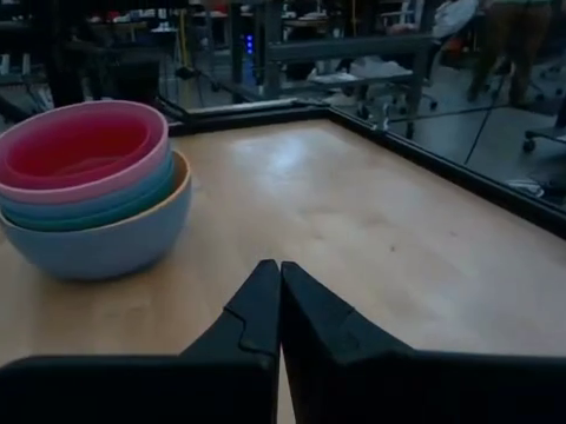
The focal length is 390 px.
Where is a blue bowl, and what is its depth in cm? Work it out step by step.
Position in the image: (96, 253)
Edges: (20, 252), (190, 200)
Apparent size = √((190 - 20)² + (252 - 200)²) = 178 px
True size ≈ 14.1 cm
Distance = focal length · true size / apparent size = 390 · 14.1 / 178 = 30.9 cm
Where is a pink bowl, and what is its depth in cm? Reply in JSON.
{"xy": [43, 124], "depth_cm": 35.6}
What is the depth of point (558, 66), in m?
3.29
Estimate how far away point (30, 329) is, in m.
0.30
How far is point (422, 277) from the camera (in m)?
0.34
